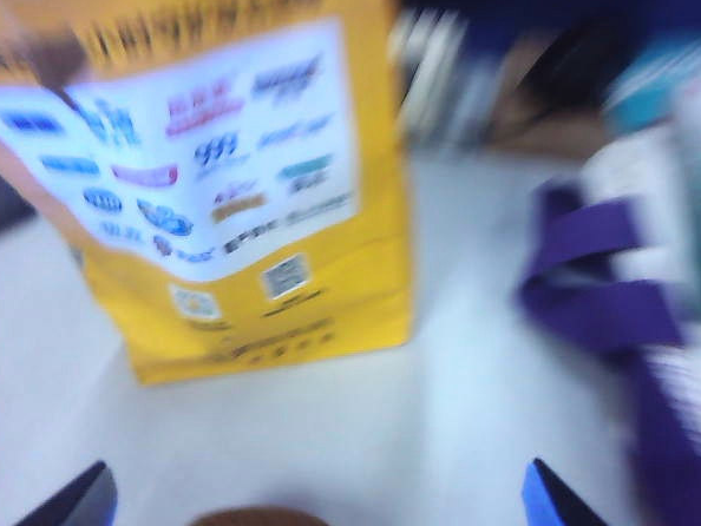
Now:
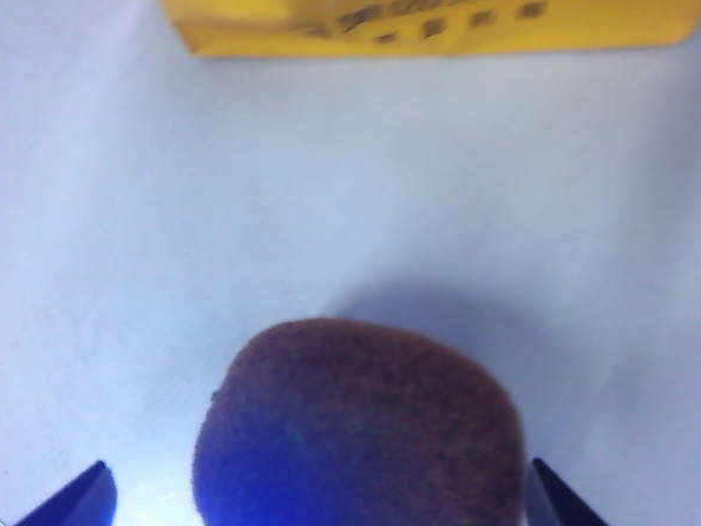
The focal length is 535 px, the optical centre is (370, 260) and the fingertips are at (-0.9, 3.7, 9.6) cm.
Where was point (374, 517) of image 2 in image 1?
out of view
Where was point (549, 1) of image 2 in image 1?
[336, 331]
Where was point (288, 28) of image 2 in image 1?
[205, 359]
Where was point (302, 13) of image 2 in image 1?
[213, 351]
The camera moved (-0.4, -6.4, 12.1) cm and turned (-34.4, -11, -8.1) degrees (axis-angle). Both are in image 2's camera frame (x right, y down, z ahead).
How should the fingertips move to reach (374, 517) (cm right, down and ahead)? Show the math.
Match in image 1: out of view, so can't triangulate
Depth by eye ~ 9.7 cm
Right of the camera = (x - centre x) * depth / focal length = (374 - 370) * 9.7 / 535 = 0.1 cm
Down from the camera = (y - centre y) * depth / focal length = (517 - 260) * 9.7 / 535 = 4.7 cm
From the fingertips = (right, down, depth) - fingertips = (0.1, 4.7, 9.7) - (-0.9, 3.7, 9.6) = (1.0, 1.0, 0.1) cm
Is that point where the fingertips would close? yes
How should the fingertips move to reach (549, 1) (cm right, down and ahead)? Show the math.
Match in image 1: (336, 331)
Lens distortion: small
With the camera's turn undone = (336, 331) rotated by (34.4, 11, 8.1) degrees = (459, -10)
Disparity in x = 459 - 549 = -90 px
Pixels from centre = 459 - 370 = 89 px
Depth = (focal length * move right - pixels from centre * move ahead) / disparity = (535 * (-0.4) - 89 * 12.1) / (-90) = (-214 - 1076.9) / (-90) = -1290.9 / (-90) = 14.3 cm
Right of the camera = (x - centre x) * depth / focal length = (549 - 370) * 14.3 / 535 = 4.8 cm
Down from the camera = (y - centre y) * depth / focal length = (1 - 260) * 14.3 / 535 = -6.9 cm
From the fingertips = (right, down, depth) - fingertips = (4.8, -6.9, 14.3) - (-0.9, 3.7, 9.6) = (5.7, -10.6, 4.7) cm
Is that point where the fingertips would close? no
